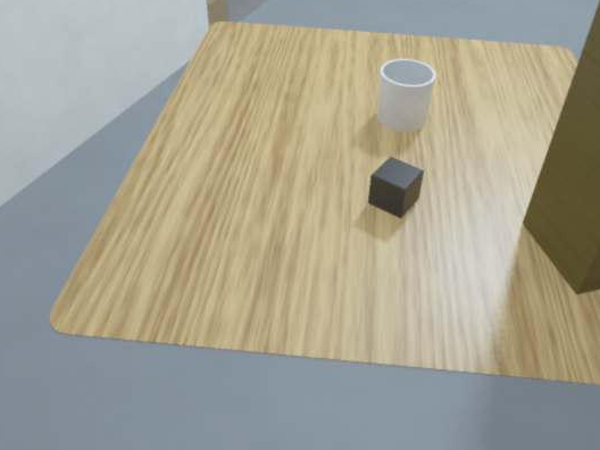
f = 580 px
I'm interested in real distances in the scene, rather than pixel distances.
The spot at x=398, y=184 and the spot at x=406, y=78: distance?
Around 0.141 m
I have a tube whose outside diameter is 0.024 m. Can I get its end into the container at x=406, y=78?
Yes
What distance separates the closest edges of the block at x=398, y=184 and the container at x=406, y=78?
Around 0.069 m
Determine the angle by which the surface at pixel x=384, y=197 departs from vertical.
Around 0°
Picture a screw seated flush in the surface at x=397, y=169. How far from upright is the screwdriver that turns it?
Around 0°
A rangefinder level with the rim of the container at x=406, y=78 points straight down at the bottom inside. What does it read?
Around 0.035 m
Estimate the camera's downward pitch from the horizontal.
Around 44°
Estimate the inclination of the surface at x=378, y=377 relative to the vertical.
Around 90°
